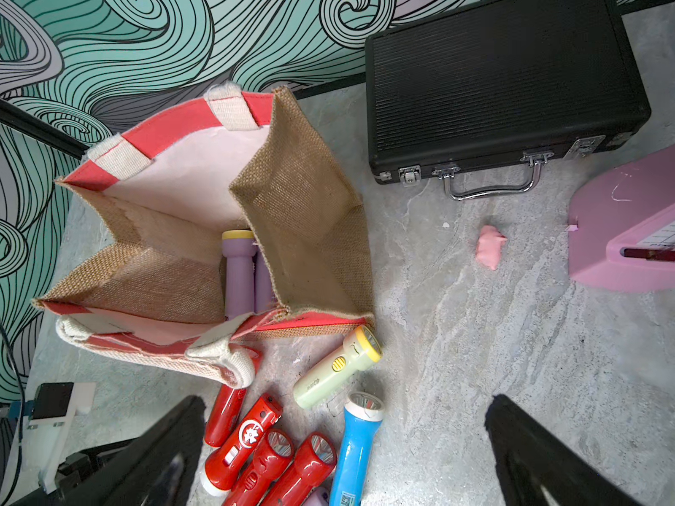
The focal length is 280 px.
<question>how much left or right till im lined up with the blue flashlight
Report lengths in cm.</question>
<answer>2.8 cm to the right</answer>
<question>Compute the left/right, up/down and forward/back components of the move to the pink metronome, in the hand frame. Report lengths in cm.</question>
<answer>25.0 cm to the right, 1.0 cm up, 15.4 cm forward</answer>
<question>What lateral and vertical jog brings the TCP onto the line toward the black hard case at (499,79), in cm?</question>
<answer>19.6 cm to the right, 10.7 cm up</answer>
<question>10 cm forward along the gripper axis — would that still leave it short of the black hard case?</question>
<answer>Yes</answer>
